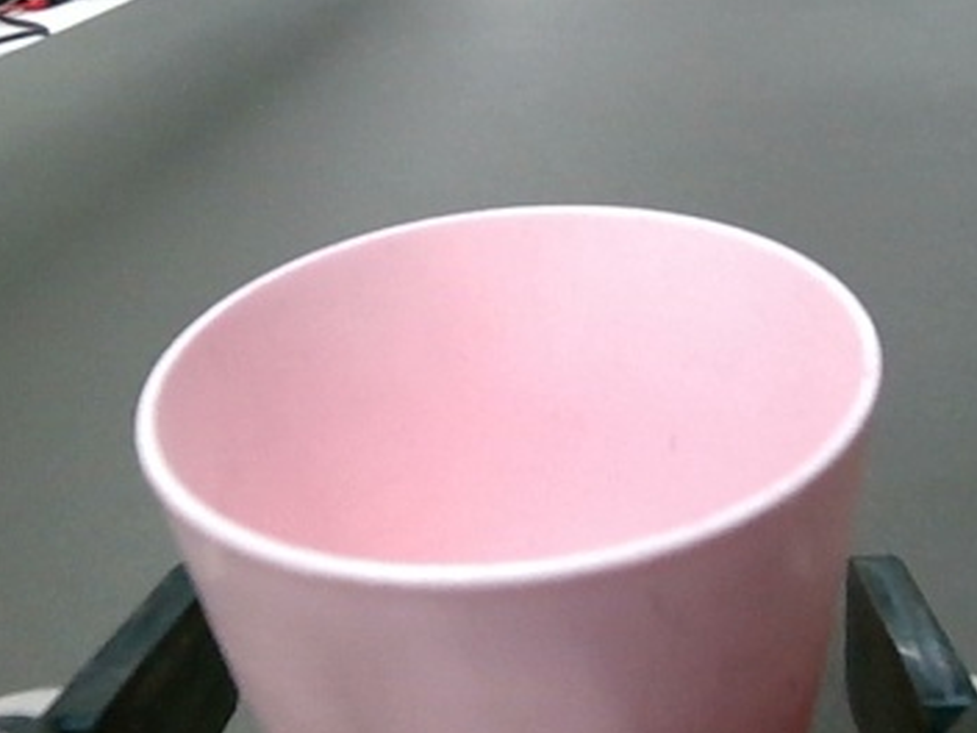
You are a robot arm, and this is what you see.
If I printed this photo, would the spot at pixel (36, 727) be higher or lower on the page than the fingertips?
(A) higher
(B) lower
B
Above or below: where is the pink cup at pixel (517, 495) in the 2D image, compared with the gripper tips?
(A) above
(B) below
A
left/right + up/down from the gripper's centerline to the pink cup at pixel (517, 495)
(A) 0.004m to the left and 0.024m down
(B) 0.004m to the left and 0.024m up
B
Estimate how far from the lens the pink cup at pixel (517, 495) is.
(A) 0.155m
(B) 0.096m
A
